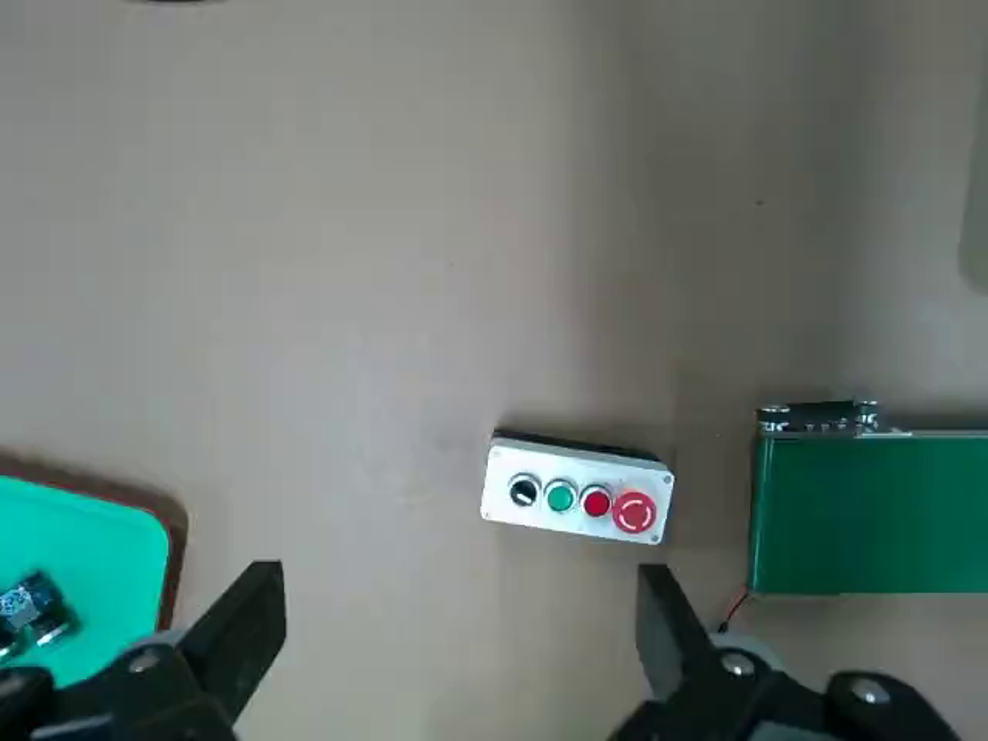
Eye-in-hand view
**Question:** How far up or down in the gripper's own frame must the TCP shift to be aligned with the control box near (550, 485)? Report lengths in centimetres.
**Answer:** 9.3 centimetres down

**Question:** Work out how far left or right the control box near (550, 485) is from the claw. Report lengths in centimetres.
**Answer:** 5.0 centimetres right

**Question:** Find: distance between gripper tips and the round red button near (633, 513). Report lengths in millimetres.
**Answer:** 398 millimetres

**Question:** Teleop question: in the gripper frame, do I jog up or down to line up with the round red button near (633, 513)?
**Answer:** down

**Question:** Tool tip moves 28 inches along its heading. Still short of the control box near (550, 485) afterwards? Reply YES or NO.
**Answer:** NO

